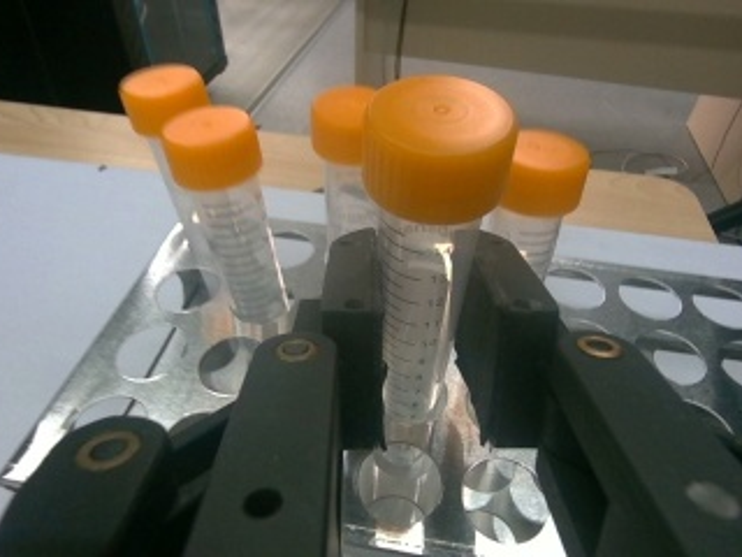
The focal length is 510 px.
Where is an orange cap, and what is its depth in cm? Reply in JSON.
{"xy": [209, 138], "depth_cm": 10.6}
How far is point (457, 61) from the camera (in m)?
1.329
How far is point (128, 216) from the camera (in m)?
0.289
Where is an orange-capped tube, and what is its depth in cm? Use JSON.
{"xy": [550, 158], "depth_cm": 10.5}
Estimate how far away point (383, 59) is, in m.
1.377
